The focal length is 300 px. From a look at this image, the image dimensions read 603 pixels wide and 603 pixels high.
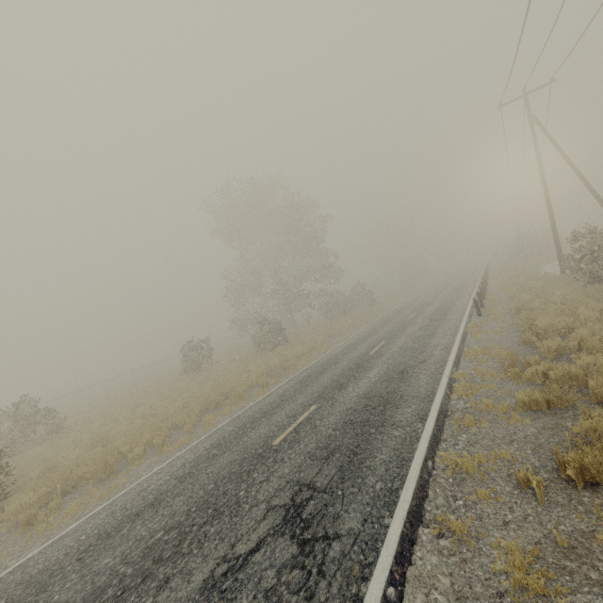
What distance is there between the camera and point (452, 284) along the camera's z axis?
34.6 meters

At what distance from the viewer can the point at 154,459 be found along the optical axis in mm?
9938

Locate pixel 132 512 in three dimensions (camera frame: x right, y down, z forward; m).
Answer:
(-3.72, 4.63, 6.63)

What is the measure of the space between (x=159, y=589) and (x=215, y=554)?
2.63ft

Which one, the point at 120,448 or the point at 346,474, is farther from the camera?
the point at 120,448

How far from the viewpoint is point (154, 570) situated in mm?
4664

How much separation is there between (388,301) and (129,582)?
33.0 m

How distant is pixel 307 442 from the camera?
7.32 m

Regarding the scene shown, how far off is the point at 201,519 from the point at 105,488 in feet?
17.5

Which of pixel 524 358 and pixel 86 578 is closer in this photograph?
pixel 86 578

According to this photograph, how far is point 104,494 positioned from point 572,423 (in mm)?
11111

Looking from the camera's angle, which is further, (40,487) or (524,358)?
(40,487)

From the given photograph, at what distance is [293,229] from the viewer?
103 feet

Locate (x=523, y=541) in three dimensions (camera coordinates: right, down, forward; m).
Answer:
(2.74, 2.96, 3.72)

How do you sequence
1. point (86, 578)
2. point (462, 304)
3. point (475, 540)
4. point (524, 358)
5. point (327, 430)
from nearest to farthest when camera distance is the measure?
point (475, 540)
point (86, 578)
point (327, 430)
point (524, 358)
point (462, 304)

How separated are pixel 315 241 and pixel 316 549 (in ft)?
94.0

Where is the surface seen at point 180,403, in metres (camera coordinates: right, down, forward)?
(-6.24, 5.27, 15.55)

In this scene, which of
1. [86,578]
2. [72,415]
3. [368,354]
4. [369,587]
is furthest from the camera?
[72,415]

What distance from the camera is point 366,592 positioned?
351cm

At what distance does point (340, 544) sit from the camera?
13.9 feet

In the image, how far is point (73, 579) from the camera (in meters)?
5.02

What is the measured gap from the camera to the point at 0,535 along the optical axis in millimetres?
7934
